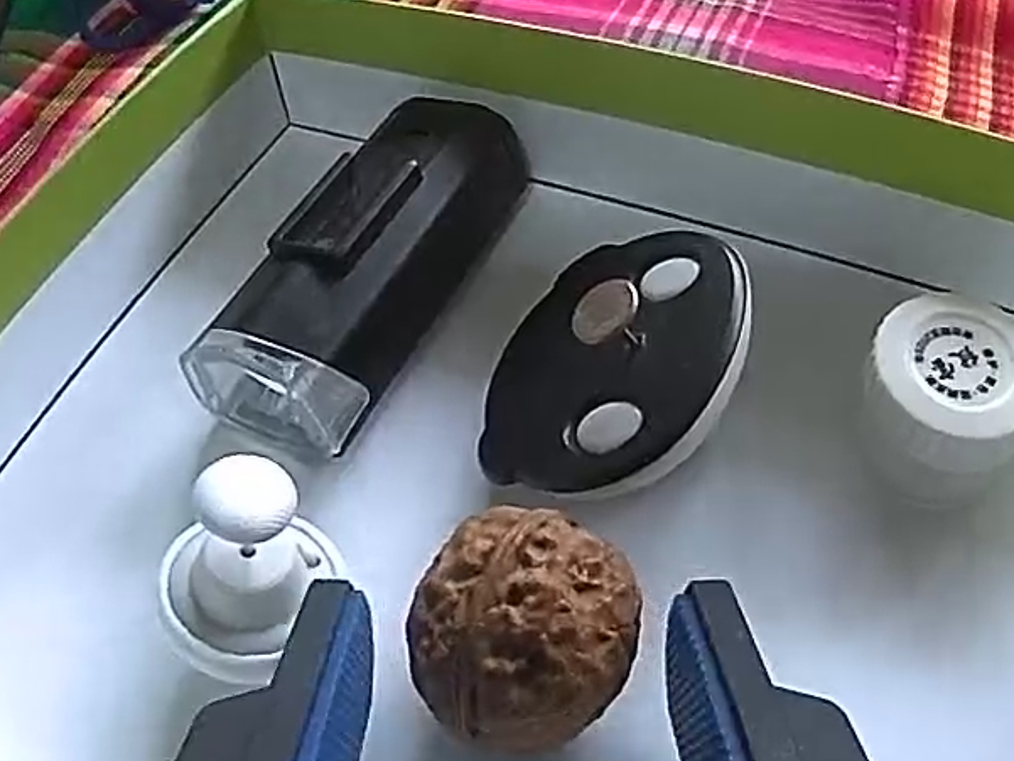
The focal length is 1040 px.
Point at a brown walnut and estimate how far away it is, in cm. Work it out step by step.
Position in the image: (522, 648)
Endpoints: (457, 736), (586, 530)
Size in pixels = √((586 − 457)² + (736 − 530)²) = 243 px
Real size ≈ 2.9 cm
Depth = focal length × real size ÷ size in pixels = 1040 × 2.9 ÷ 243 = 12.4 cm
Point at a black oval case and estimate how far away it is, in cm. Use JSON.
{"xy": [623, 367], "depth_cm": 13.9}
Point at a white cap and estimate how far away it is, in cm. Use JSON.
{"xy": [957, 378], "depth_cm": 13.4}
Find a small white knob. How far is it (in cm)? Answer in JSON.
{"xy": [248, 572], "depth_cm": 12.5}
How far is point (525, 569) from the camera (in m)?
0.118
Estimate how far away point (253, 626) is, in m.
0.125
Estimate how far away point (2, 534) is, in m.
0.152
